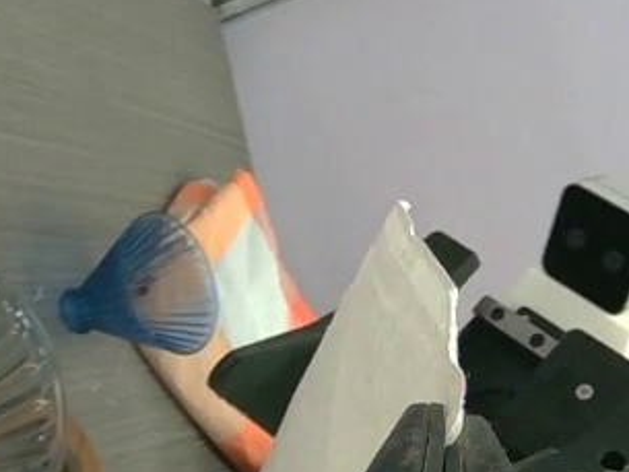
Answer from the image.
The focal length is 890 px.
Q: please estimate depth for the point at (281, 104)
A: approximately 0.972m
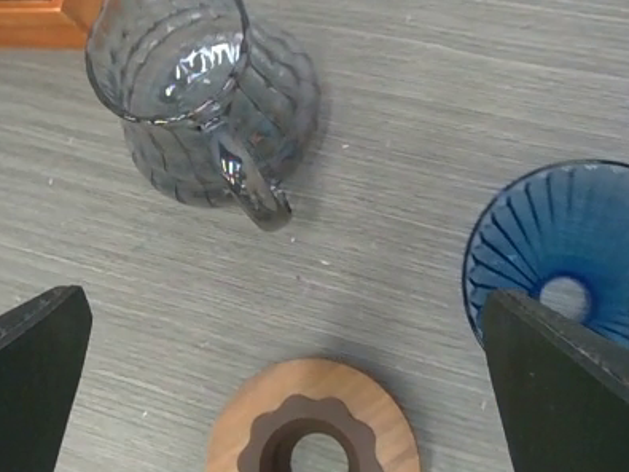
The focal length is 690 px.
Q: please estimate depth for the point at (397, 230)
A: approximately 0.358m
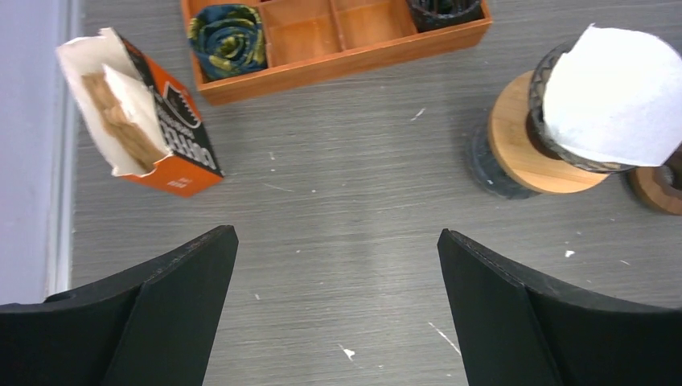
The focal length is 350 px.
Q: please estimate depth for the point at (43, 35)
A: approximately 0.466m
